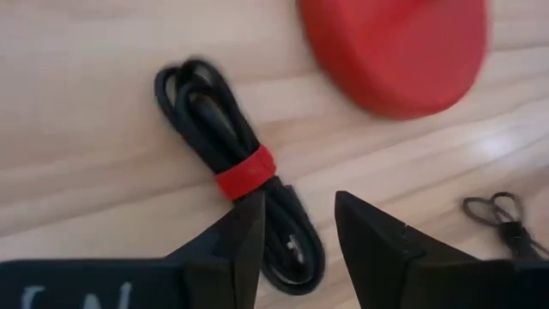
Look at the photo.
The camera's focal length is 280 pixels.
The left-right offset of the red strap at (241, 179) with respect to the end effector is 26 mm to the left.
Depth-wise, along the approach, the red strap at (241, 179) lies in front of the fingers by 19 mm.
